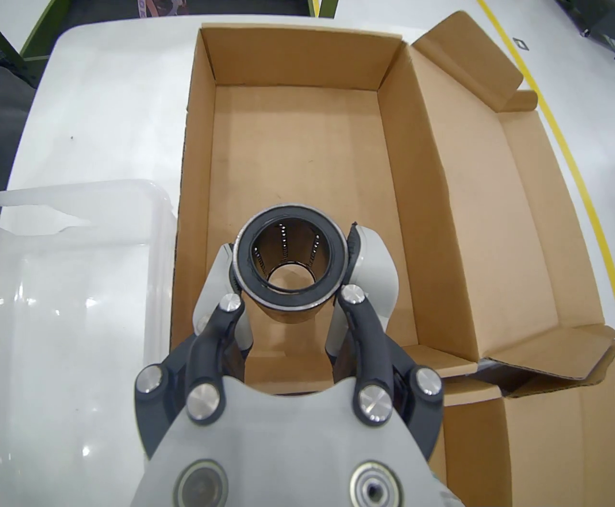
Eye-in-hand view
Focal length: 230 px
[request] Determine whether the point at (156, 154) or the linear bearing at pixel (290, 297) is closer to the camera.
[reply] Going with the linear bearing at pixel (290, 297).
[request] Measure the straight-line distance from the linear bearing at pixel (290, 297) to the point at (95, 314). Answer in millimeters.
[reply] Best guess: 213 mm.
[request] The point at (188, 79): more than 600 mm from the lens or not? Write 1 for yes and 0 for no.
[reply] 0
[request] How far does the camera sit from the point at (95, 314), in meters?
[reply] It's 0.20 m away.
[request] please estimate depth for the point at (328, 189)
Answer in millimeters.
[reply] 249 mm.
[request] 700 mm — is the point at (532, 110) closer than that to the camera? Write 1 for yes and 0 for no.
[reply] 1
